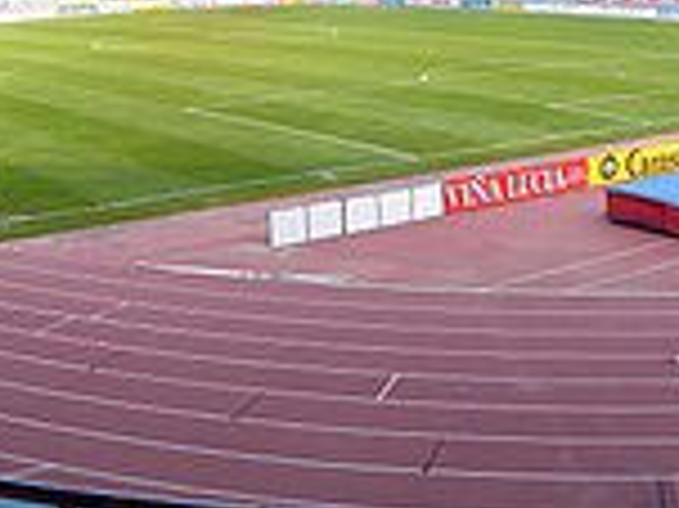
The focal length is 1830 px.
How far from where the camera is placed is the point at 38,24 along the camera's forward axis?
74.8m

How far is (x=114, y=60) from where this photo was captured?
55438 millimetres

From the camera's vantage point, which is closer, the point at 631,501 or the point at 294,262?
the point at 631,501

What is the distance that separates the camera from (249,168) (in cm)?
3211

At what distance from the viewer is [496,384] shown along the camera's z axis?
1721 cm

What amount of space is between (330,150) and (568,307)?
1439cm

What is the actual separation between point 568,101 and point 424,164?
10136mm

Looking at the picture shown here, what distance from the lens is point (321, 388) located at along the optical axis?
1728 cm

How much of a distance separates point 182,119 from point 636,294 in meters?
20.3

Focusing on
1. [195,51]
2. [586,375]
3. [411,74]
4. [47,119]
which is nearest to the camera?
[586,375]

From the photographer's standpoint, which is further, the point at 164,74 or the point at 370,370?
the point at 164,74

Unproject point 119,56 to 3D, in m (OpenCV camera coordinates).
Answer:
(-6.71, -6.12, 57.10)

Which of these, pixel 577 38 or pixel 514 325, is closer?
pixel 514 325

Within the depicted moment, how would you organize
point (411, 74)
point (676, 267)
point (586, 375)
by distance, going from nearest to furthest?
1. point (586, 375)
2. point (676, 267)
3. point (411, 74)

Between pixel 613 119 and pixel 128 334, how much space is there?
2037 cm

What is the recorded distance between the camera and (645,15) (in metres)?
70.0

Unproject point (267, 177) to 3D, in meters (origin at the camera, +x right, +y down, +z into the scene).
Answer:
(-1.17, -1.30, 31.03)

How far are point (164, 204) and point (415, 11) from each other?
4954 cm

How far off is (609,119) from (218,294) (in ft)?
60.2

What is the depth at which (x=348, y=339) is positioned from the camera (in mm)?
19170

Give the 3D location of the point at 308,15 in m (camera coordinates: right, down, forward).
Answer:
(-1.22, -9.82, 75.34)

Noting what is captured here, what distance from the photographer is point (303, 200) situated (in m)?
28.8

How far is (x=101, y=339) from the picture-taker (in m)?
19.7
